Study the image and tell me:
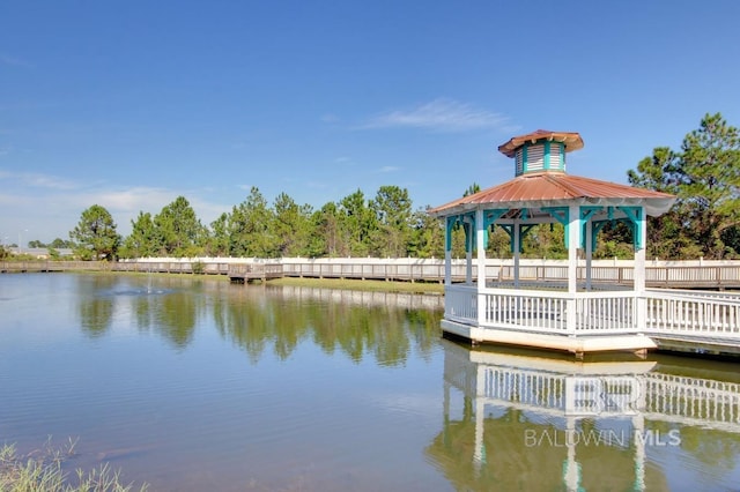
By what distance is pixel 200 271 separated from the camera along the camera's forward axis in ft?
162

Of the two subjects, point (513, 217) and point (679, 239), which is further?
point (679, 239)

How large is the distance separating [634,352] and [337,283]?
25.7m

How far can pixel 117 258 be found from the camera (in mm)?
68562

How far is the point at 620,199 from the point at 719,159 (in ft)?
73.1

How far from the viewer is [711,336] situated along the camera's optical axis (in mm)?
10438

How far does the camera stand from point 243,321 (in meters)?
17.4

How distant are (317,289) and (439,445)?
1077 inches

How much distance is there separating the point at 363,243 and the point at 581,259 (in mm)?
28247

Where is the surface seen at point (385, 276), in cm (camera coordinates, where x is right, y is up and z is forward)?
(115, -225, 3622)

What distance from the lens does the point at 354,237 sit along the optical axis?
193ft

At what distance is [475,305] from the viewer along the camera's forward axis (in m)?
13.1

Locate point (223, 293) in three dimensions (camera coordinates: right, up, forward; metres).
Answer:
(-8.73, -2.86, 29.39)

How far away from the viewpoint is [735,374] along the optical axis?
988cm

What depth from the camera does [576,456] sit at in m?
5.86

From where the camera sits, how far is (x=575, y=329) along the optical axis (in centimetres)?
1116

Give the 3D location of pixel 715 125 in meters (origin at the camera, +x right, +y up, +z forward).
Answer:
(19.86, 6.95, 28.33)

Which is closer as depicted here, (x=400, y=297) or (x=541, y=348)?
(x=541, y=348)

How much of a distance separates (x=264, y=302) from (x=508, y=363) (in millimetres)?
15944

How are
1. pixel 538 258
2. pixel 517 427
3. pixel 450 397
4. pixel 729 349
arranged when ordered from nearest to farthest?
pixel 517 427 < pixel 450 397 < pixel 729 349 < pixel 538 258

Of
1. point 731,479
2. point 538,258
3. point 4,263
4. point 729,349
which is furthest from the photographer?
point 4,263

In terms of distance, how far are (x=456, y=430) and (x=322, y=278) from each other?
33550 mm

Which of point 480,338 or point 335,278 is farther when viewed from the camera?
point 335,278
